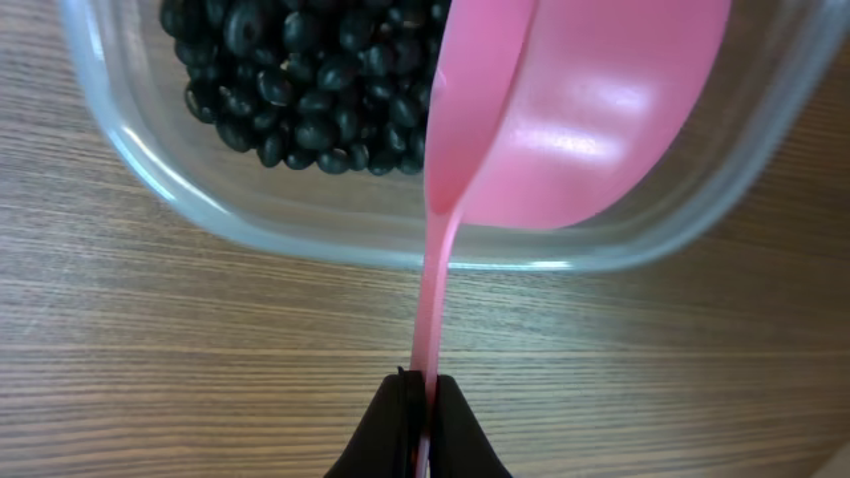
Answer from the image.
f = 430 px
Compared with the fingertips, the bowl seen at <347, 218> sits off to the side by 1.2 in to the left.
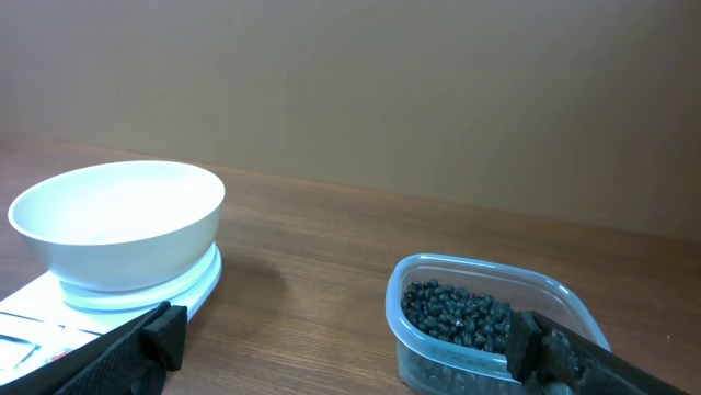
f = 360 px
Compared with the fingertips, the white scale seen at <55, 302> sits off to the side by 9.9 in to the left.
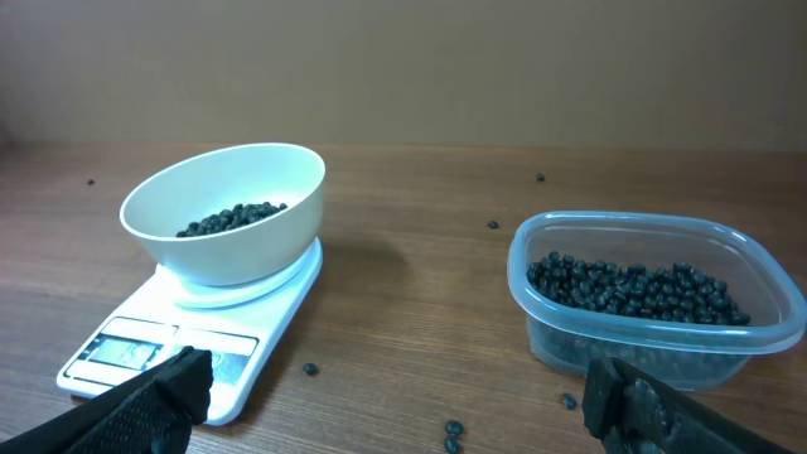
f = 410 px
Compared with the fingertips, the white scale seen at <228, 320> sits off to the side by 5.4 in to the left.
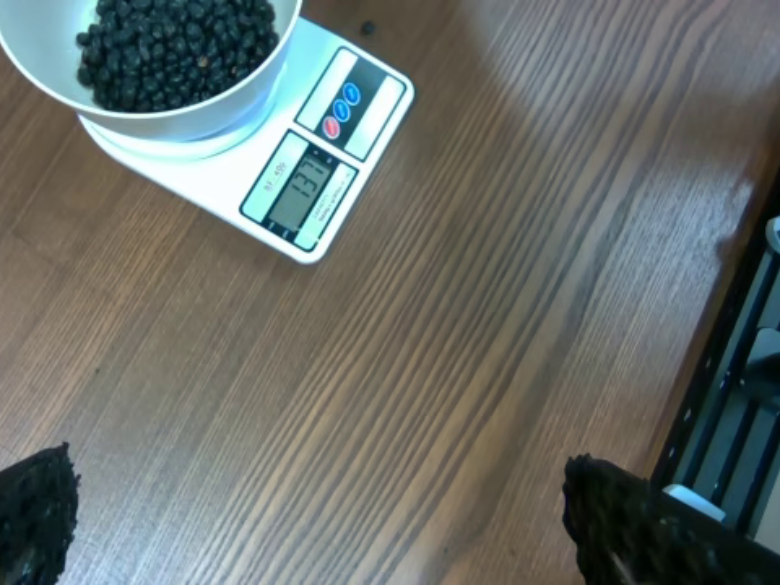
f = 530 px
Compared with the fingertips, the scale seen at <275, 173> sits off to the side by 1.5 in to the left.
